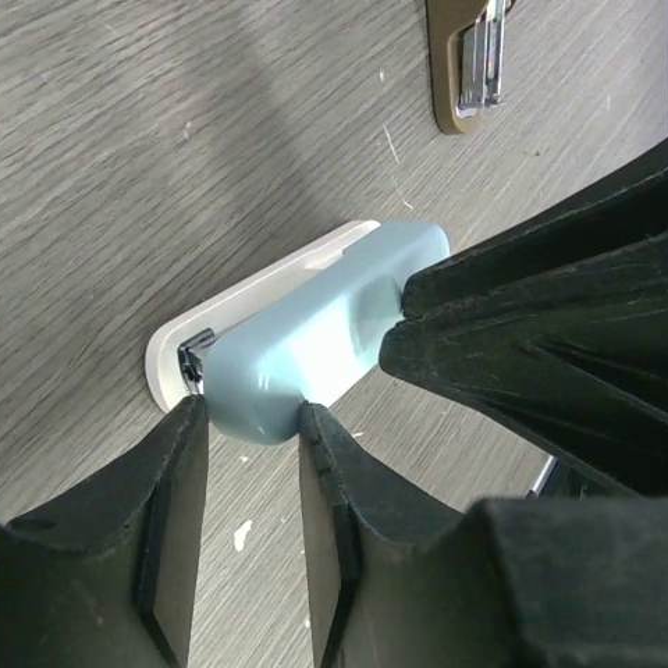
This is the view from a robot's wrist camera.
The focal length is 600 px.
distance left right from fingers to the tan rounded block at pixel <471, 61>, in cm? right by 8.5cm
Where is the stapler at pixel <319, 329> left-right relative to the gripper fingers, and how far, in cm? right by 1.8cm
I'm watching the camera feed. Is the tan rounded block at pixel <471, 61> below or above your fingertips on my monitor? above
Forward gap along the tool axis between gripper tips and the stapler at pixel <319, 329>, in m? 0.018m
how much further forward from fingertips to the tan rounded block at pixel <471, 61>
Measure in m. 0.151m
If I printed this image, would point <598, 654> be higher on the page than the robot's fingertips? no
